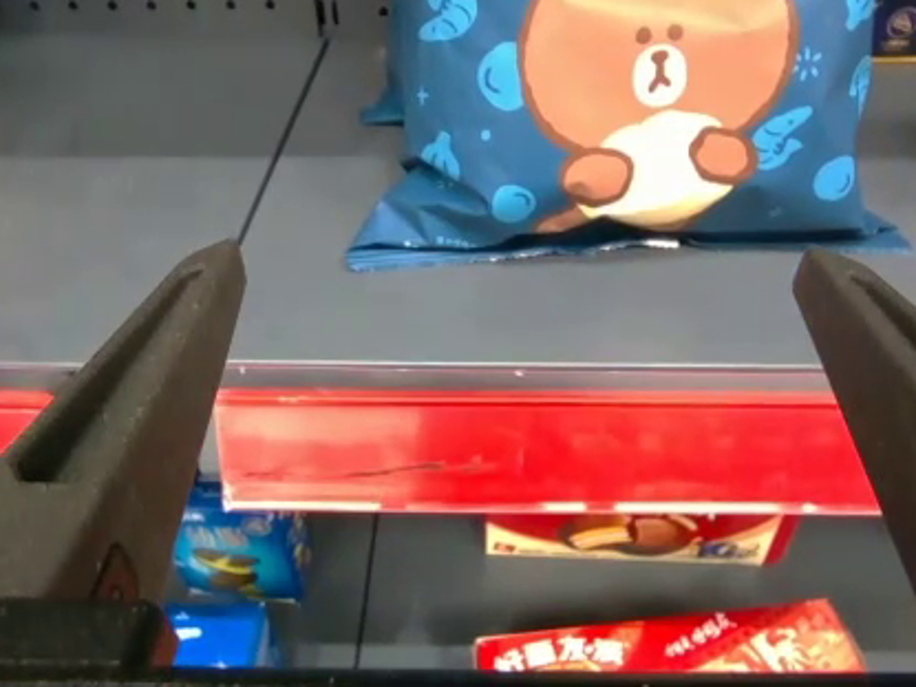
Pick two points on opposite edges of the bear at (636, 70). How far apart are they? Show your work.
True size ≈ 9.4 cm
Endpoints: (522, 73), (791, 68)
Size in the image = √((791 - 522)² + (73 - 68)²) = 269 px
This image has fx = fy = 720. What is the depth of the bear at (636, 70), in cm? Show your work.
Distance = focal length × true size / size in the image = 720 × 9.4 / 269 = 25.2 cm
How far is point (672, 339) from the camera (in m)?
0.245
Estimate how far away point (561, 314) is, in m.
0.255
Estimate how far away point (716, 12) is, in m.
0.250
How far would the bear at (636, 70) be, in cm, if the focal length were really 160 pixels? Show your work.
Distance = focal length × true size / size in the image = 160 × 9.4 / 269 = 5.6 cm
